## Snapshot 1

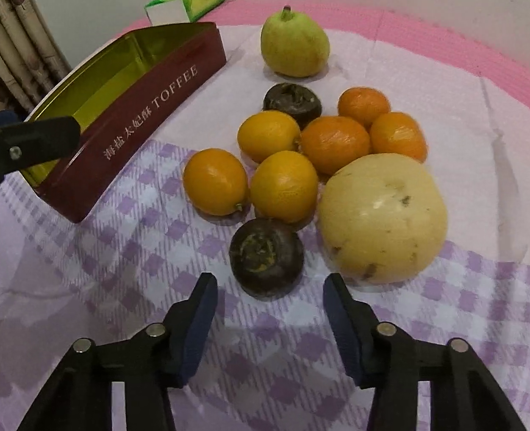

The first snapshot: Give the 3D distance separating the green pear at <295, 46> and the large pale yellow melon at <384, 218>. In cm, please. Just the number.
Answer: 16.5
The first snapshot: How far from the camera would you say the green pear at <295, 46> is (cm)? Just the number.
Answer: 18.1
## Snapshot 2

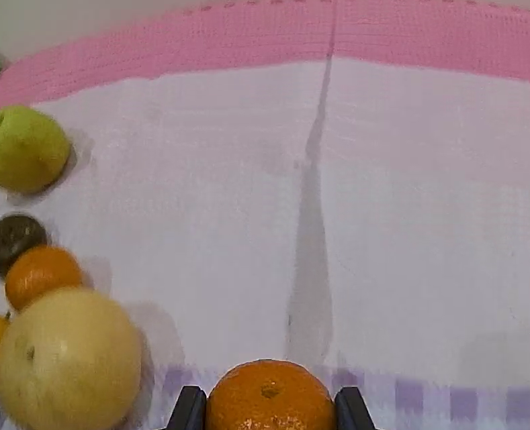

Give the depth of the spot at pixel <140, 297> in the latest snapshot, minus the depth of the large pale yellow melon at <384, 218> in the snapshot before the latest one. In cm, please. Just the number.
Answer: 9.8
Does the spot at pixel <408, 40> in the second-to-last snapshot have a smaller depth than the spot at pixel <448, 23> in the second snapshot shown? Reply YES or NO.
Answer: YES.
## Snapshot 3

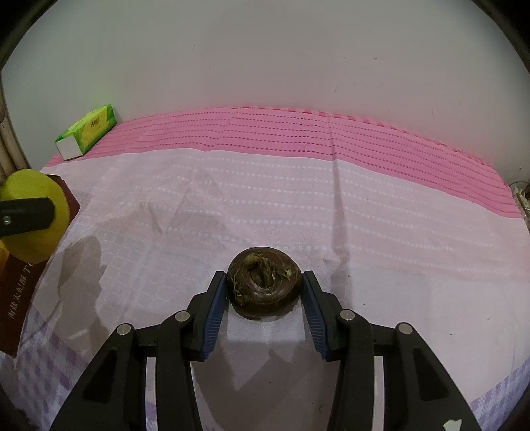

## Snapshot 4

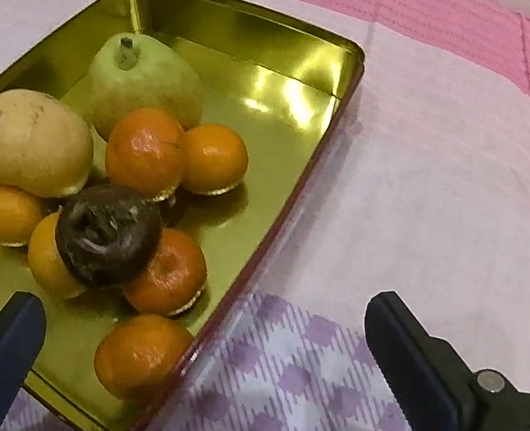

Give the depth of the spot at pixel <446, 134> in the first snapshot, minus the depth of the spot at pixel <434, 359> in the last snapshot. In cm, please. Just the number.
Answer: 9.1
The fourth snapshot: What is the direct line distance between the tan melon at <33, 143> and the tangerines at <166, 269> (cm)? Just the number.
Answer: 8.1
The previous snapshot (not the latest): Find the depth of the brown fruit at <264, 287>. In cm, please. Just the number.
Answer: 10.2
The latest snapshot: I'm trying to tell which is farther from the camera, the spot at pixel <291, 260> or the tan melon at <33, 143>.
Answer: spot at pixel <291, 260>
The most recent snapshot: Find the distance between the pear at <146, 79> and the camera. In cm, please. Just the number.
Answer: 17.9
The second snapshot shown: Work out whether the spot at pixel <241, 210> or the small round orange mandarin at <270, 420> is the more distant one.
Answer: spot at pixel <241, 210>
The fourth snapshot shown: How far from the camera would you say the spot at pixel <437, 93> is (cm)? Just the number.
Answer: 27.4
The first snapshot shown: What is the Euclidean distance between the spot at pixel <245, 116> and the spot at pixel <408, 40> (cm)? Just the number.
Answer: 25.7
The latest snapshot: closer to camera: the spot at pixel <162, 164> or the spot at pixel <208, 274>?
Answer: spot at pixel <162, 164>
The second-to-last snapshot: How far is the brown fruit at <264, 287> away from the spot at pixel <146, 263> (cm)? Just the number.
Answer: 9.2
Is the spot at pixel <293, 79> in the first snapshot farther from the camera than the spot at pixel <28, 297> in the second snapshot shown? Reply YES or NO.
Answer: YES.
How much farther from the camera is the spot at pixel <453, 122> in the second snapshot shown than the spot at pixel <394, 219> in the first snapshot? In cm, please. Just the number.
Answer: 14.9
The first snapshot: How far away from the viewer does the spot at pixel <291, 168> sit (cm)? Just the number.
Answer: 13.1
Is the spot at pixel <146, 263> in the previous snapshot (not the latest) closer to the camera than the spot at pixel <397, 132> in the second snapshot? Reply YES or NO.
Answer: YES.
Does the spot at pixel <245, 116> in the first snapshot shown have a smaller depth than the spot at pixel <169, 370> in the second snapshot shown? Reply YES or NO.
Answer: NO.
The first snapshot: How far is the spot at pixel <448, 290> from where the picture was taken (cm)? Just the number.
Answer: 11.7
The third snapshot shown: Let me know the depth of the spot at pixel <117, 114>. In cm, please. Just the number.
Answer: 32.7
